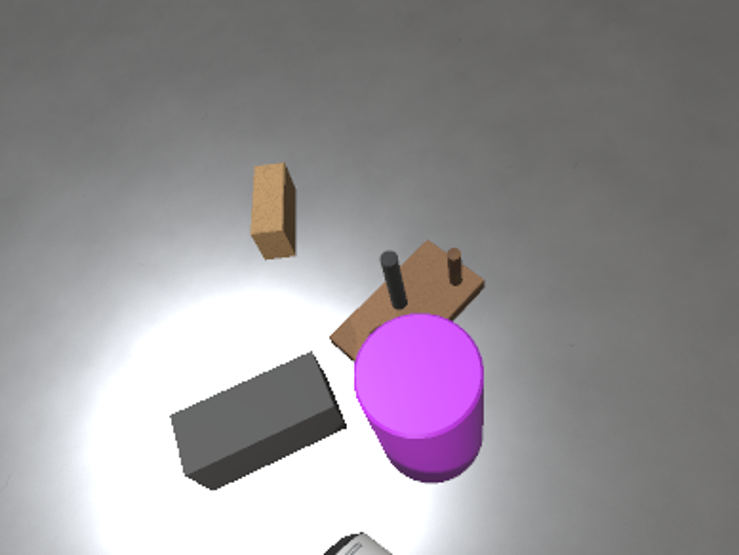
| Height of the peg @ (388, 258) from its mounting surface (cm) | 5 cm |
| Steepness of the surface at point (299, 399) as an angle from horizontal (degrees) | 0° |
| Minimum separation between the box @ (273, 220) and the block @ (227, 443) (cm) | 8 cm |
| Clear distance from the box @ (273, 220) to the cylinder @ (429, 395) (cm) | 11 cm |
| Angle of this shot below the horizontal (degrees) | 59° |
